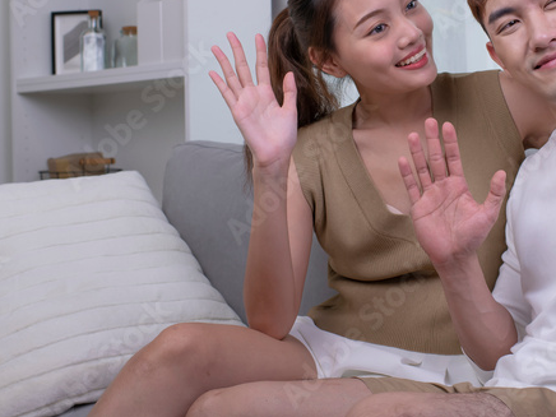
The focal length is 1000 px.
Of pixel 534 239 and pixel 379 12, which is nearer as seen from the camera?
pixel 534 239

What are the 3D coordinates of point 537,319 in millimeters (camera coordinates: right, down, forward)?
(344, 148, 1311)

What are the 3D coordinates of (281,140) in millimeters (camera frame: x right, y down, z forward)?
(5, -96, 1438)

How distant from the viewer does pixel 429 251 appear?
1.29 metres

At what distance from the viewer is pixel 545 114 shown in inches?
61.8

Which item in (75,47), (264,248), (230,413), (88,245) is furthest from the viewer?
(75,47)

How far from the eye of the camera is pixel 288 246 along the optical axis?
59.3 inches

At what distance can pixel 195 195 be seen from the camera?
210cm

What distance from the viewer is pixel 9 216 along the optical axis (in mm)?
1923

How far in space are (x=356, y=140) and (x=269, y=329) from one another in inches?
13.6

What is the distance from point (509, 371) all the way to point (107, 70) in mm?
1832

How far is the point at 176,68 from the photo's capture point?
8.61 feet

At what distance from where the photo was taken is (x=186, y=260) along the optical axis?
195cm

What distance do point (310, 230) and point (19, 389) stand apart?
1.69 ft

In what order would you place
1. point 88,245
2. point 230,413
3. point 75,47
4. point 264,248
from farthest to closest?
point 75,47
point 88,245
point 264,248
point 230,413

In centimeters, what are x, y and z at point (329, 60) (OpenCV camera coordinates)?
(9, -25, 172)

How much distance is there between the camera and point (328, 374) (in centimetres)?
152

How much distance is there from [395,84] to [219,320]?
56 centimetres

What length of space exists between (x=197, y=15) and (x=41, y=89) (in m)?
0.72

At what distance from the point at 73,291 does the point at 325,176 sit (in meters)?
0.49

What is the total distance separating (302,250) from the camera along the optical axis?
1593 mm

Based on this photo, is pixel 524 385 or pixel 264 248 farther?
pixel 264 248
